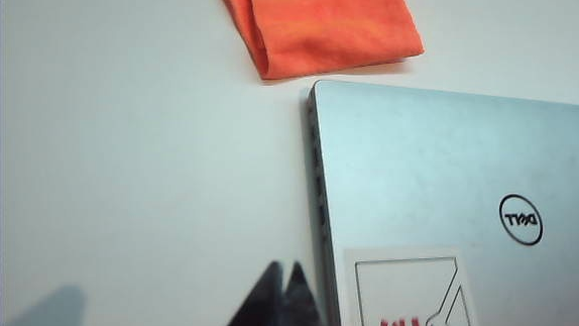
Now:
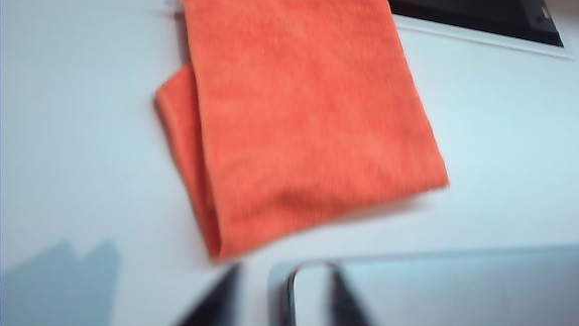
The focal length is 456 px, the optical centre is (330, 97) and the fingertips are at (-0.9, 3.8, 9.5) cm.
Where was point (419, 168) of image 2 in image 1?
[401, 38]
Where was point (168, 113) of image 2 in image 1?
out of view
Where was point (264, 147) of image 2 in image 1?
[294, 19]
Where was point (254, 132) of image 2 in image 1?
[287, 11]
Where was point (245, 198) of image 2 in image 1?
[282, 40]
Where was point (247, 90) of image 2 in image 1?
out of view
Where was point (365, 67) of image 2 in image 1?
out of view
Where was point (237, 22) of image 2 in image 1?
out of view
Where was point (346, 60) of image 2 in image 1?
out of view
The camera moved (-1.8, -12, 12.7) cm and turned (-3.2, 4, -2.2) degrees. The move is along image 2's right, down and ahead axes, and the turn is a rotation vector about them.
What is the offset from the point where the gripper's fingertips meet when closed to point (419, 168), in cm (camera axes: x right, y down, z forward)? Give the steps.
Match in image 1: (401, 38)
Lens distortion: small
Corrected for the turn = (401, 38) rotated by (3.2, -4, 2.2) degrees = (372, 15)
Parallax in y = 15 - 168 = -153 px
Pixels from centre = 15 - 97 = -82 px
Depth = (focal length · move down - pixels from centre · move ahead) / parallax = (456 · (-12) - (-82) · 12.7) / (-153) = (-5472 - (-1041.4)) / (-153) = -4430.6 / (-153) = 29.0 cm
Right of the camera = (x - centre x) · depth / focal length = (419 - 330) · 29.0 / 456 = 5.7 cm
Down from the camera = (y - centre y) · depth / focal length = (168 - 97) · 29.0 / 456 = 4.5 cm
From the fingertips = (right, down, depth) - fingertips = (5.7, 4.5, 29.0) - (-0.9, 3.8, 9.5) = (6.6, 0.7, 19.5) cm
Between the fingers? no
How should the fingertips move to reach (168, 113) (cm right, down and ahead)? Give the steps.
Match in image 1: out of view, so can't triangulate
Estimated depth ≈ 25.6 cm
Right of the camera = (x - centre x) · depth / focal length = (168 - 330) · 25.6 / 456 = -9.1 cm
Down from the camera = (y - centre y) · depth / focal length = (113 - 97) · 25.6 / 456 = 0.9 cm
From the fingertips = (right, down, depth) - fingertips = (-9.1, 0.9, 25.6) - (-0.9, 3.8, 9.5) = (-8.2, -2.9, 16.1) cm
Between the fingers? no
